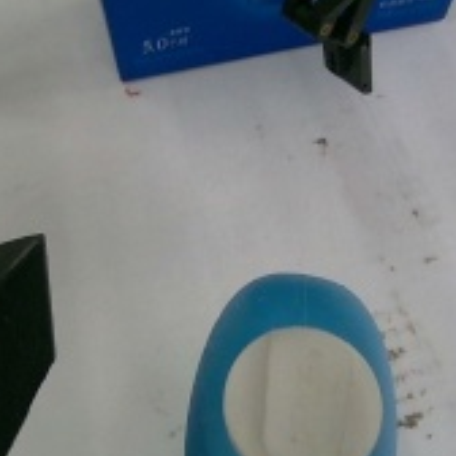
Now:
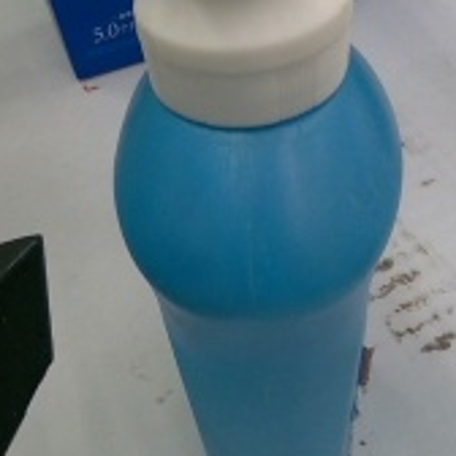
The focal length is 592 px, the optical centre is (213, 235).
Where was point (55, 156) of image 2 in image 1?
[95, 167]
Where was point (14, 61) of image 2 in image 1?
[60, 43]
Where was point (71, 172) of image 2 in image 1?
[110, 189]
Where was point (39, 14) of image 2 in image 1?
out of view
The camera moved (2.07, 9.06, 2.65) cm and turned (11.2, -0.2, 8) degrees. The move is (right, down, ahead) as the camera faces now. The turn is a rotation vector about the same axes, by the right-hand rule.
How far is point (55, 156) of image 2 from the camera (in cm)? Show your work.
Same point in image 1: (95, 167)
Lens distortion: small
Corrected for the turn = (95, 167) rotated by (-11.2, 0.2, -8) degrees = (97, 300)
Parallax in y = 300 − 156 = 144 px
Pixels from centre = 300 − 235 = 65 px
Depth = (focal length × move down − pixels from centre × move ahead) ÷ parallax = (592 × 9.06 − 65 × 2.65) ÷ 144 = (5363.52 − 172.25) ÷ 144 = 5191.27 ÷ 144 = 36.1 cm
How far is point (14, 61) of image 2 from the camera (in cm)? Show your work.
Same point in image 1: (60, 43)
Lens distortion: small
Corrected for the turn = (60, 43) rotated by (-11.2, 0.2, -8) degrees = (52, 186)
Parallax in y = 186 − 61 = 125 px
Pixels from centre = 186 − 235 = -49 px
Depth = (focal length × move down − pixels from centre × move ahead) ÷ parallax = (592 × 9.06 − (-49) × 2.65) ÷ 125 = (5363.52 − (-129.85)) ÷ 125 = 5493.37 ÷ 125 = 43.9 cm
